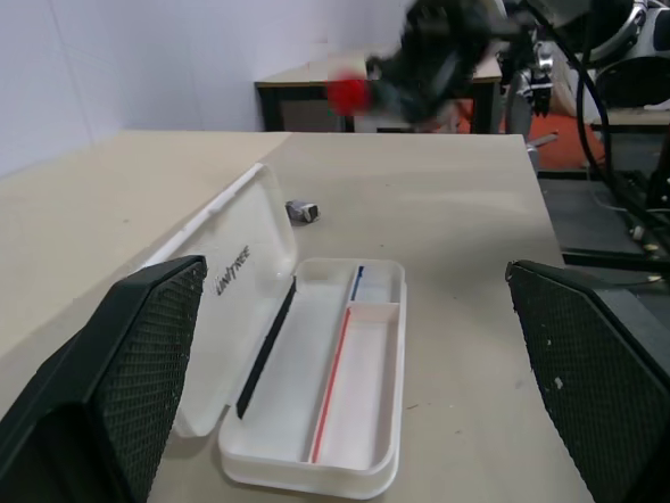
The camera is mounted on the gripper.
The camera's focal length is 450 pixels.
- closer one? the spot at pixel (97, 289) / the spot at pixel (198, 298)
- the spot at pixel (198, 298)
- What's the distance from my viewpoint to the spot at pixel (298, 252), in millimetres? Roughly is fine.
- 432 millimeters
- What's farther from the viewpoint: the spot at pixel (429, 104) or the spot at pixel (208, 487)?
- the spot at pixel (429, 104)
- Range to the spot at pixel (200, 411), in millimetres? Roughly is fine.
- 251 millimeters
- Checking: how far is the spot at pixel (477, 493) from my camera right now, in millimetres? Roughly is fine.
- 210 millimeters
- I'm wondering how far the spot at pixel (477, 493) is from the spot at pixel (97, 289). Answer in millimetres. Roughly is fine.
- 350 millimeters
